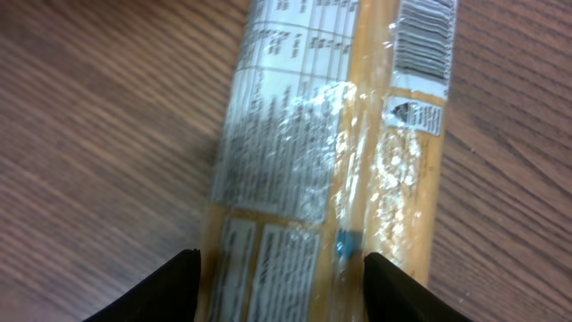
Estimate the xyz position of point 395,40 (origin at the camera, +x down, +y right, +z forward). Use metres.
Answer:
(-0.043, 0.040, 0.103)

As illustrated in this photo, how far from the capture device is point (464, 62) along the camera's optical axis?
0.137 meters

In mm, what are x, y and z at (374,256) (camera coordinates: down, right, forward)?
(29, 28, 88)

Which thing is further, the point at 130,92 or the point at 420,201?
the point at 130,92

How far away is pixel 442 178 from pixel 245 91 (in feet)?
0.316

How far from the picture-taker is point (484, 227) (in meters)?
0.130

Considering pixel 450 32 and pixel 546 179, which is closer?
pixel 450 32

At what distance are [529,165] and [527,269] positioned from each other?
4.7 centimetres

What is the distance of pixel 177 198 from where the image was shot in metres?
0.122

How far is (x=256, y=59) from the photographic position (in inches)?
3.91

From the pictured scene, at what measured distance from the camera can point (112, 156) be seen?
0.121 metres

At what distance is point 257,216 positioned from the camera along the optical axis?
91mm

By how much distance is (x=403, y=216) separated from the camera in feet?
0.321

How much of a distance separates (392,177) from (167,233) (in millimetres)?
91

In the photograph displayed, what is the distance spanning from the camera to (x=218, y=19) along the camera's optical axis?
13.1 cm

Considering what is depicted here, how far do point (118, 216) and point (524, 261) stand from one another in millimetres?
179

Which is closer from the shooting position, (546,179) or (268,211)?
(268,211)

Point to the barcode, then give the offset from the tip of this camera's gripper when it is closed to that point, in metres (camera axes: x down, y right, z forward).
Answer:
(426,40), offset (-0.079, 0.053, 0.011)
